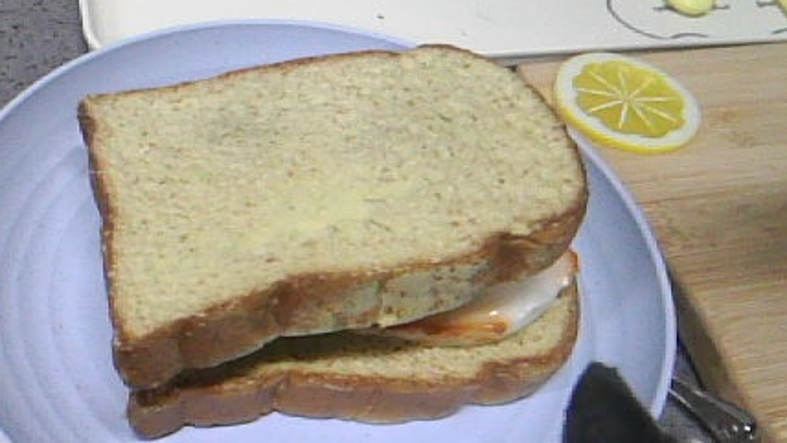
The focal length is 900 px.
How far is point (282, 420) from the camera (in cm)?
26.5
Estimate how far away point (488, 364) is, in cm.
26.2
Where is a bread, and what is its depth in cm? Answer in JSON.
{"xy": [348, 190], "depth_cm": 25.3}
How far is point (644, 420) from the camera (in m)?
0.093
